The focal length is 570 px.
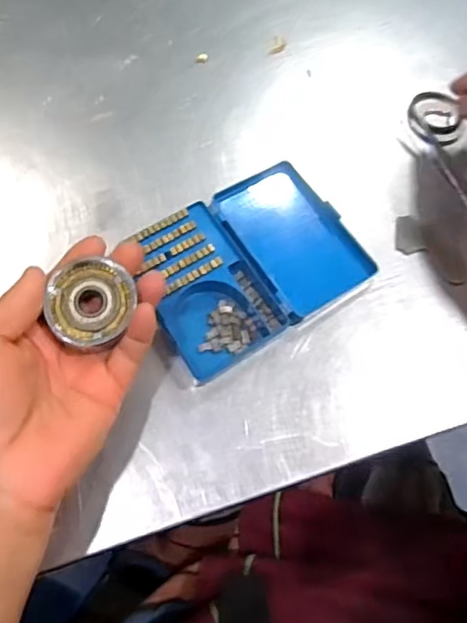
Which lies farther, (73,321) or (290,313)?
(290,313)

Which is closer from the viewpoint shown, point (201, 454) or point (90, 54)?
point (201, 454)

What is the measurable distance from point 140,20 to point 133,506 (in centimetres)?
38.3

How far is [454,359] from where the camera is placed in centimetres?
38.9

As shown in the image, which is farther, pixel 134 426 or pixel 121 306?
pixel 134 426

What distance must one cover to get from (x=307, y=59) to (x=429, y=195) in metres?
0.155

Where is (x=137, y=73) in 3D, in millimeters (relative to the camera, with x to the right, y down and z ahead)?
(-78, -196, 441)

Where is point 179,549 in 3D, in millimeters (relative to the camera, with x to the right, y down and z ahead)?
(-53, 220, 576)

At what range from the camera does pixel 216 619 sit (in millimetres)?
392

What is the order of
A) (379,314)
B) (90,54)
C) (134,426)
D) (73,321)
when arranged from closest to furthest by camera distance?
(73,321)
(134,426)
(379,314)
(90,54)

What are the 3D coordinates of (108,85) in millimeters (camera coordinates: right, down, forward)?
(-102, -183, 435)

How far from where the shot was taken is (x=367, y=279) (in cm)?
39.4

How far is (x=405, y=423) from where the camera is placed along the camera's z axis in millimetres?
377

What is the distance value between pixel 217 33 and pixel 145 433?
33.4 centimetres

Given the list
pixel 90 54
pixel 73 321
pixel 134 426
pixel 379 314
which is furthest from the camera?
pixel 90 54

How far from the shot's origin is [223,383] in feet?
1.190

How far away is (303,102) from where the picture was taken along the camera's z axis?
1.451 ft

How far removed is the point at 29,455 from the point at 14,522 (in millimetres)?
26

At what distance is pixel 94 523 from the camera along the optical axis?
335 mm

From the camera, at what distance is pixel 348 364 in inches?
14.96

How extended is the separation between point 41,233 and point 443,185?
0.294m

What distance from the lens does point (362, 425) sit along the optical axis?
372mm

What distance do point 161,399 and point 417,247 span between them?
0.207m
